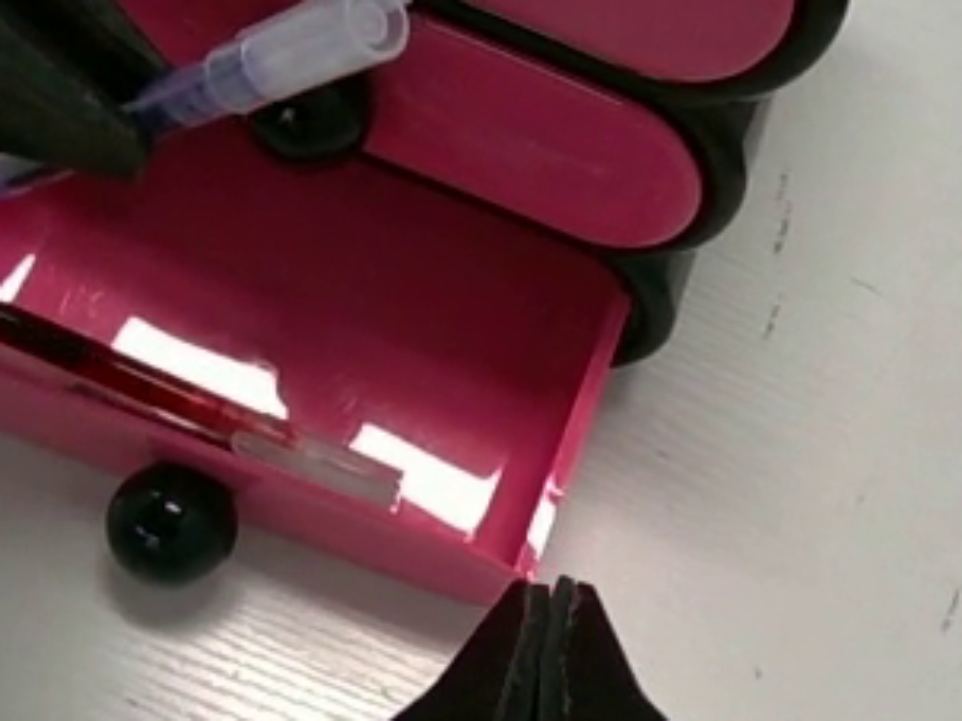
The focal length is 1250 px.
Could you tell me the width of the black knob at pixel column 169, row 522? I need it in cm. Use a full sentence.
The span of the black knob at pixel column 169, row 522 from edge to edge is 3.0 cm.

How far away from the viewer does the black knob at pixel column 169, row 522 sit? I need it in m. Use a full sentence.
Along the camera's viewing axis, the black knob at pixel column 169, row 522 is 0.291 m out.

